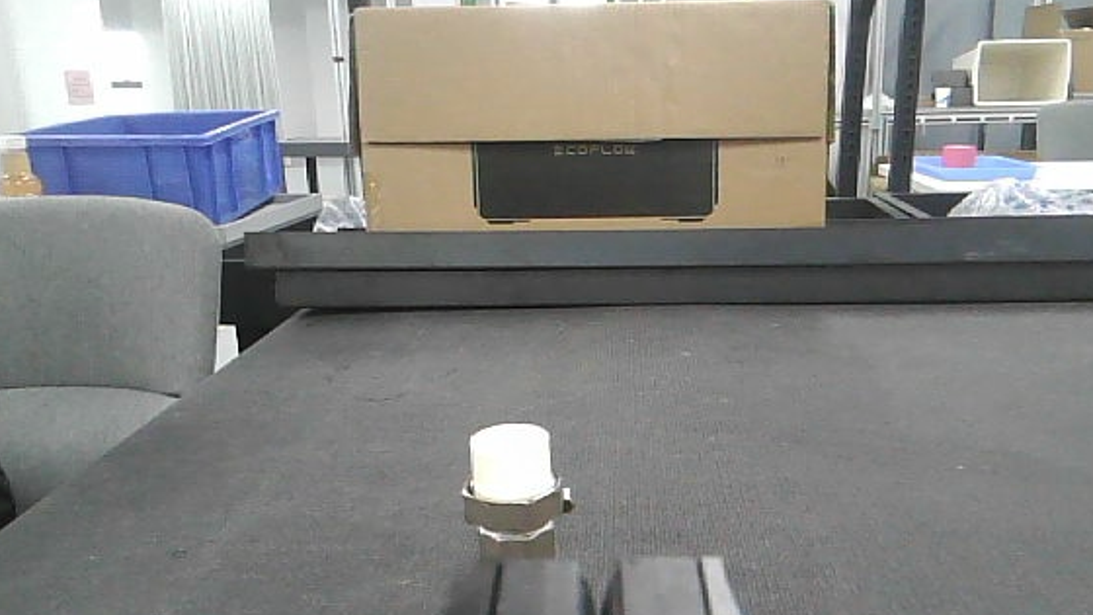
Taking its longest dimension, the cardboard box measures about 44.3 cm.
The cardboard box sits 89.3 cm from the camera.
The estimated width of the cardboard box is 20.2 cm.
